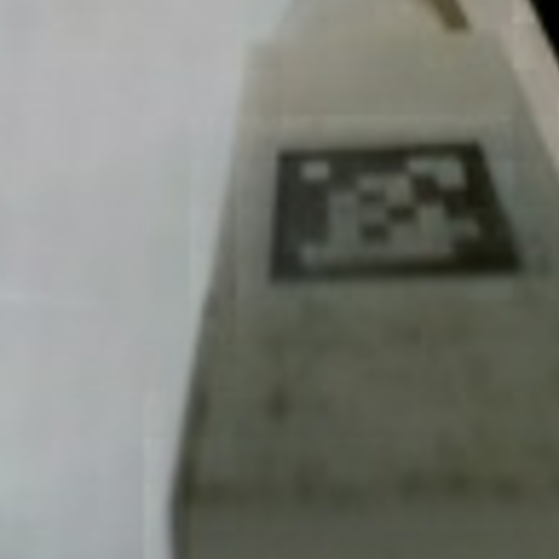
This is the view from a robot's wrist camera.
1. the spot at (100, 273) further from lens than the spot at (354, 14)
yes
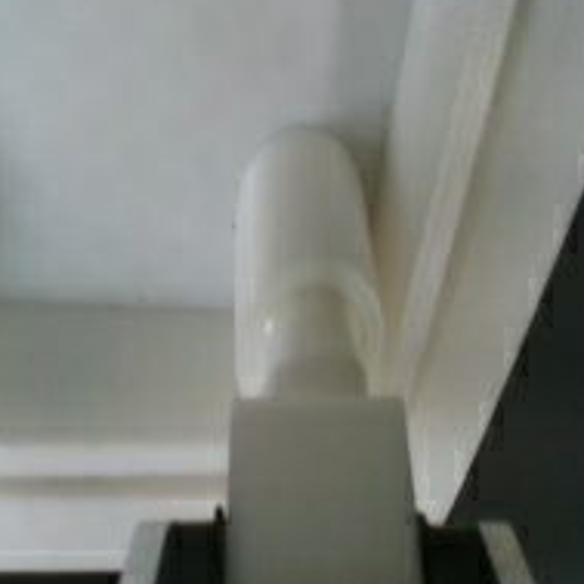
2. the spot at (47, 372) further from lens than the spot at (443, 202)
yes
